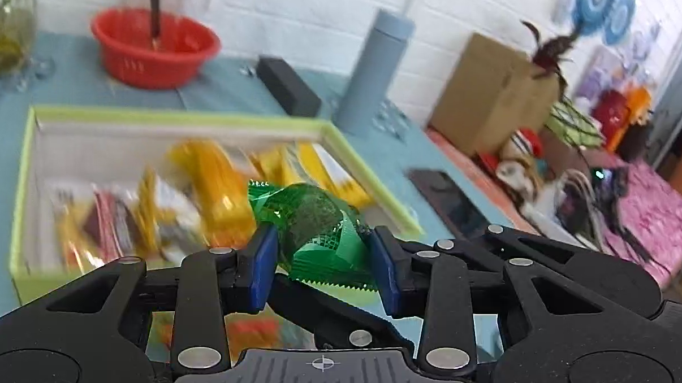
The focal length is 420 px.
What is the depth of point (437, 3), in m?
0.851
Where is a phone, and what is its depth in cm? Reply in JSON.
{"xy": [450, 195], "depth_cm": 56.9}
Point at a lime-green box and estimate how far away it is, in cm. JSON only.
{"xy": [184, 116], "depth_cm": 34.4}
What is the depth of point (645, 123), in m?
1.575
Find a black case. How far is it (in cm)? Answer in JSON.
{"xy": [289, 85], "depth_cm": 63.4}
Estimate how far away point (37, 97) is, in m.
0.420
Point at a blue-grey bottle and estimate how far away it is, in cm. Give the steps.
Location: (376, 71)
Edge pixels: (354, 65), (391, 82)
Apparent size = √((391 - 354)² + (82 - 65)²) = 41 px
Physical size ≈ 5.9 cm
Distance = focal length · physical size / apparent size = 420 · 5.9 / 41 = 60.4 cm
